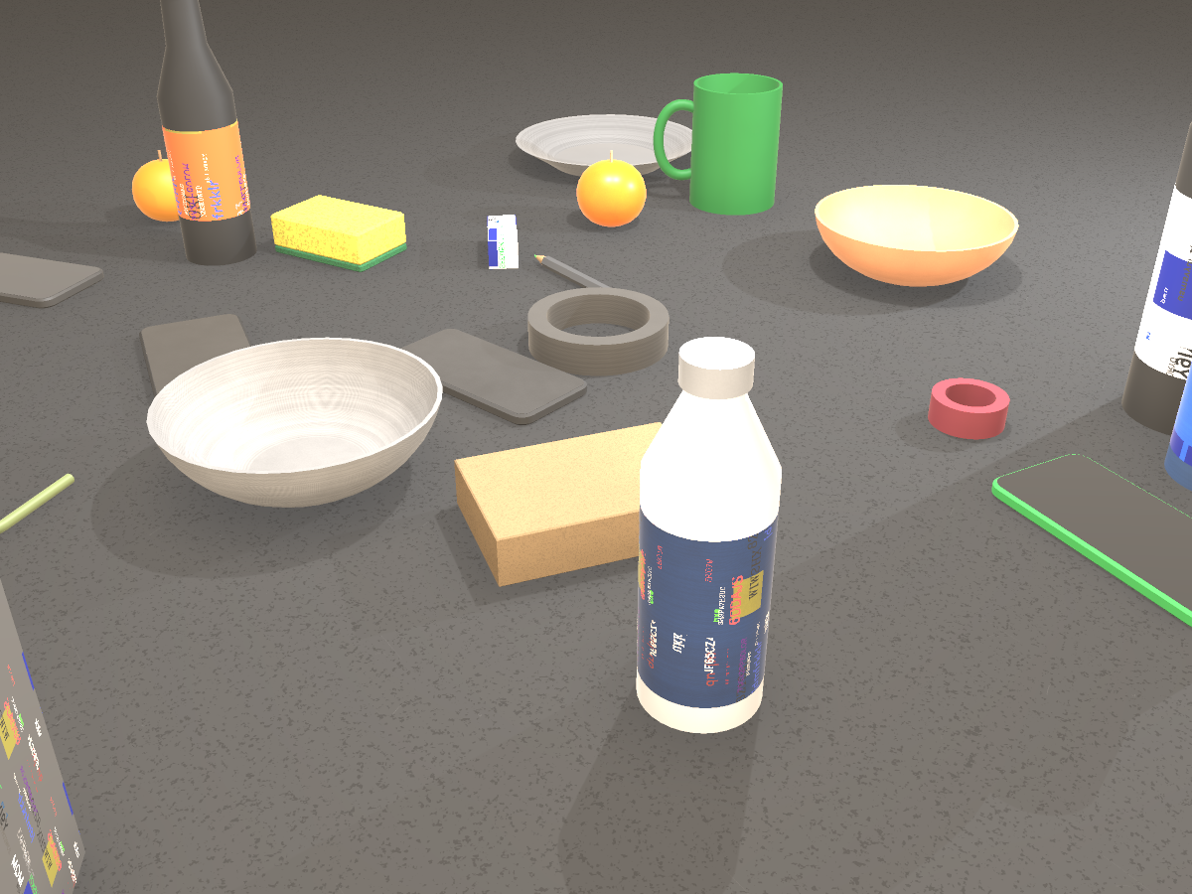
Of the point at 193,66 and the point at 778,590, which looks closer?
the point at 778,590

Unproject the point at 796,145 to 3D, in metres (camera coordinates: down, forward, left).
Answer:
(-0.334, 1.332, -0.222)

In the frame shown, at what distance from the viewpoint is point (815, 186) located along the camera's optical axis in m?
1.21

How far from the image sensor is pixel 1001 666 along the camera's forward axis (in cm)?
57.7

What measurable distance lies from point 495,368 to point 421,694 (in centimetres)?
32.5

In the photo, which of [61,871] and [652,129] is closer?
[61,871]

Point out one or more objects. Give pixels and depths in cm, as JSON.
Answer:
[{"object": "bottle", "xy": [706, 546], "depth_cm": 48.7}]

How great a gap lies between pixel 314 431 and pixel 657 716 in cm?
33.2

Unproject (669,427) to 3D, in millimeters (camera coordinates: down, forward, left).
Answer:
(-8, 487, -30)

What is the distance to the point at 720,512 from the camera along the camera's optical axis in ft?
1.57

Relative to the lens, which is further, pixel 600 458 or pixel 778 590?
pixel 600 458

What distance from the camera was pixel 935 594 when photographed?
625 mm

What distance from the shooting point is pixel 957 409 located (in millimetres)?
760

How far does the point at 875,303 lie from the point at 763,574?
1.643 ft

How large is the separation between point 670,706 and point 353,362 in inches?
13.95

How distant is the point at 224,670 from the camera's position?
0.57 meters

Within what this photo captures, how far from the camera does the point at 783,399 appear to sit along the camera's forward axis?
2.666ft

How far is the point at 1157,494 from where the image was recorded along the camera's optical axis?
0.71 m
